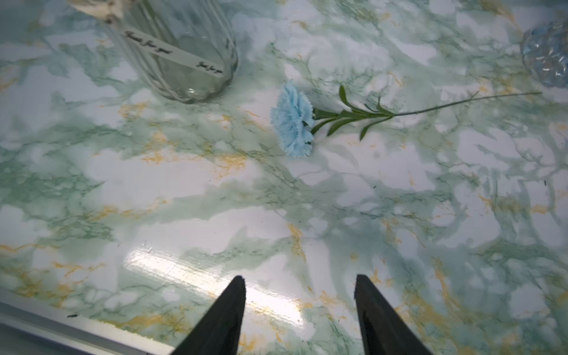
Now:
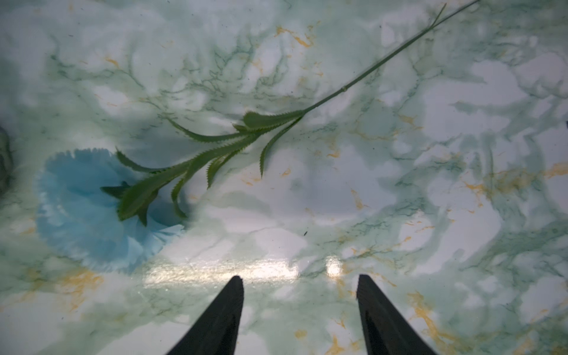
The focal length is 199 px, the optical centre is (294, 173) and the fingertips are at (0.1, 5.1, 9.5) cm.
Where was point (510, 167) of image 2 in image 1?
[508, 196]
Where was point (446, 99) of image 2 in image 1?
[472, 140]
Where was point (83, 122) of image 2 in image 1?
[272, 78]
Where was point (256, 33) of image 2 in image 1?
[376, 70]
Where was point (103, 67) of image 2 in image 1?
[294, 56]
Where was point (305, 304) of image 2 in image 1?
[363, 235]
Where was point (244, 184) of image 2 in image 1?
[347, 143]
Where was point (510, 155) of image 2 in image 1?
[508, 188]
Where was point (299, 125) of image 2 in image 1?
[387, 122]
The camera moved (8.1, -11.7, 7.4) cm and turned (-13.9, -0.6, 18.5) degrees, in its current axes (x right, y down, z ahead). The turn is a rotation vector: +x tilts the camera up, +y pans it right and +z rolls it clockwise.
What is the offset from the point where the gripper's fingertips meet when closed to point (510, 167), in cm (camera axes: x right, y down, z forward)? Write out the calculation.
Match in image 1: (508, 196)
Lens distortion: small
Corrected for the turn = (508, 196) rotated by (13.9, 0.6, -18.5) degrees = (510, 75)
Shift in y = 75 - 167 = -92 px
Pixels from centre = 75 - 173 = -98 px
Depth = (focal length · move down - pixels from centre · move ahead) / shift = (199 · (-11.7) - (-98) · 7.4) / (-92) = (-2328.3 - (-725.2)) / (-92) = -1603.1 / (-92) = 17.4 cm
Right of the camera = (x - centre x) · depth / focal length = (510 - 294) · 17.4 / 199 = 18.9 cm
Down from the camera = (y - centre y) · depth / focal length = (167 - 173) · 17.4 / 199 = -0.5 cm
From the fingertips = (right, down, depth) - fingertips = (18.9, -0.5, 17.4) - (0.1, 5.1, 9.5) = (18.8, -5.6, 7.9) cm
If I closed now, would that point be between the fingertips? no
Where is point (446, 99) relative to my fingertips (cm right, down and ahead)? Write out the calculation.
Match in image 1: (472, 140)
Lens distortion: small
Corrected for the turn = (472, 140) rotated by (13.9, 0.6, -18.5) degrees = (466, 23)
Shift in y = 23 - 99 = -76 px
Pixels from centre = 23 - 173 = -150 px
Depth = (focal length · move down - pixels from centre · move ahead) / shift = (199 · (-11.7) - (-150) · 7.4) / (-76) = (-2328.3 - (-1110)) / (-76) = -1218.3 / (-76) = 16.0 cm
Right of the camera ≈ 12.2 cm
Down from the camera ≈ -5.6 cm
From the fingertips = (right, down, depth) - fingertips = (12.2, -5.6, 16.0) - (0.1, 5.1, 9.5) = (12.1, -10.7, 6.5) cm
If I closed now, would that point be between the fingertips? no
